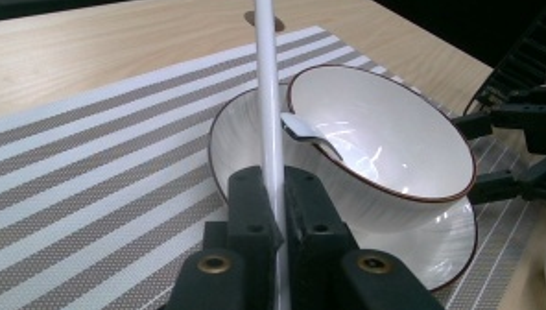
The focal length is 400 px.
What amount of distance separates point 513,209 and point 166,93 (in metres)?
0.302

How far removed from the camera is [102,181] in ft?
0.769

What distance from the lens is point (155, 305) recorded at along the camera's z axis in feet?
0.627

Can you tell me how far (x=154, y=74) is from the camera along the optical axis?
330 millimetres

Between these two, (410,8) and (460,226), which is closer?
(460,226)

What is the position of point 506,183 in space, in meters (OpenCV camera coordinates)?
(0.169, 0.021, 0.308)

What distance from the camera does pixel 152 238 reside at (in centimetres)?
21.7

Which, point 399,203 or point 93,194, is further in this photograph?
point 93,194

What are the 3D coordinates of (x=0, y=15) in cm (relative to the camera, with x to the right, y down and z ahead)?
(-52.6, -27.0, 73.3)

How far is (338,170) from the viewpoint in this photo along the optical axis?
0.646ft

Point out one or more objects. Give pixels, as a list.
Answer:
- white chopstick (266,72)

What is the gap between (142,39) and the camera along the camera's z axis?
1.194 ft

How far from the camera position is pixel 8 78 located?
0.895 ft

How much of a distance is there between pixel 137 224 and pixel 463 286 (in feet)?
0.694

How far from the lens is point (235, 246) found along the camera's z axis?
7.8cm

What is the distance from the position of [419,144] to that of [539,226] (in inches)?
6.19

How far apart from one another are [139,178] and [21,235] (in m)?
0.075

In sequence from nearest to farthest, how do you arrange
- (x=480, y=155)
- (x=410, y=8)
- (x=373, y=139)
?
(x=373, y=139), (x=480, y=155), (x=410, y=8)
